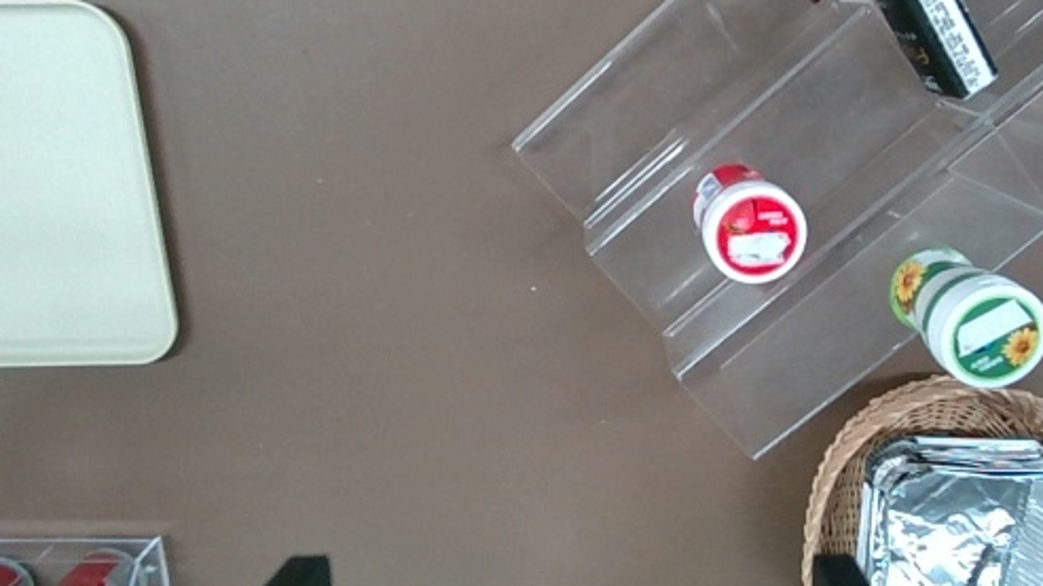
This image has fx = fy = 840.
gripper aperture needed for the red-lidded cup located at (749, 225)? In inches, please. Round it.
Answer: To grasp the red-lidded cup located at (749, 225), the gripper must open about 2 inches.
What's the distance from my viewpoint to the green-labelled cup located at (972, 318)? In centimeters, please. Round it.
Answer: Measured from the camera, the green-labelled cup located at (972, 318) is 38 centimeters away.
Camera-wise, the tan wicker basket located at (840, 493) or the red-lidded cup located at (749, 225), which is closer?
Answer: Out of the tan wicker basket located at (840, 493) and the red-lidded cup located at (749, 225), closest to the camera is the red-lidded cup.
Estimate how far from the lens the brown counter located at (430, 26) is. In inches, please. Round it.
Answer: The depth of the brown counter located at (430, 26) is 22 inches.
